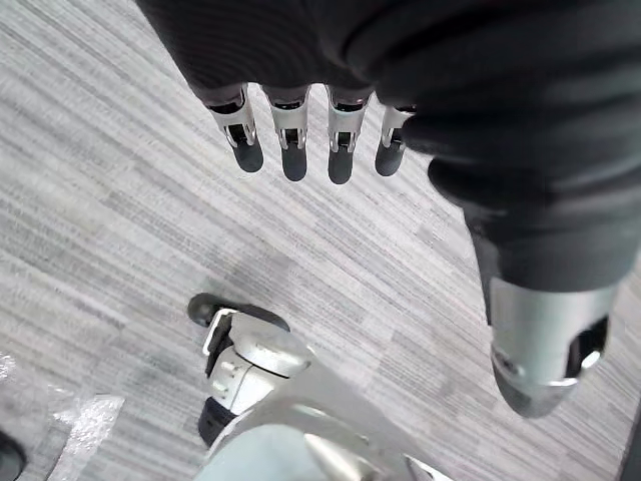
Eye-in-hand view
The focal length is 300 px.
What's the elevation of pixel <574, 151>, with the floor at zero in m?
0.587
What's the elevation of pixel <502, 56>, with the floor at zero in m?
0.587
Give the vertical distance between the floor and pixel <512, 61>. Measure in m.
0.587
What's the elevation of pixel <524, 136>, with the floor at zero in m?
0.583
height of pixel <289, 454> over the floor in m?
0.426
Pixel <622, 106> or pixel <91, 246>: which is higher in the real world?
pixel <622, 106>
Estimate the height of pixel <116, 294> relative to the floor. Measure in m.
0.000
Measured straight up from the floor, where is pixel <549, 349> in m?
0.563
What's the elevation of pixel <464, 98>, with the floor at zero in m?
0.578
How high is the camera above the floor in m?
0.621
